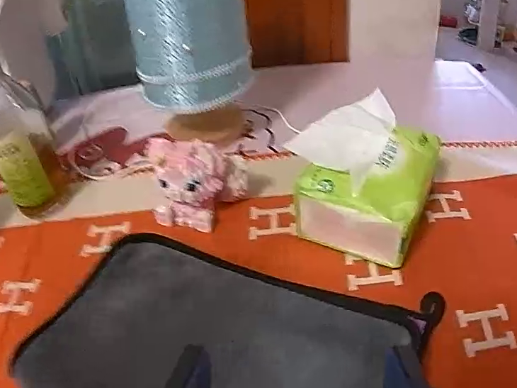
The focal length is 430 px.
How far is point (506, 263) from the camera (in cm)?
36.8
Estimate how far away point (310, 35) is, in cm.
65.3
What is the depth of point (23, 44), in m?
0.509
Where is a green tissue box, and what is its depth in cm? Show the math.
Pixel: (371, 225)
Endpoints: (308, 167), (424, 205)
Apparent size = sqrt((424 - 308)^2 + (205 - 167)^2) = 122 px
Actual size: about 10.4 cm
Depth = focal length * actual size / apparent size = 430 * 10.4 / 122 = 36.7 cm
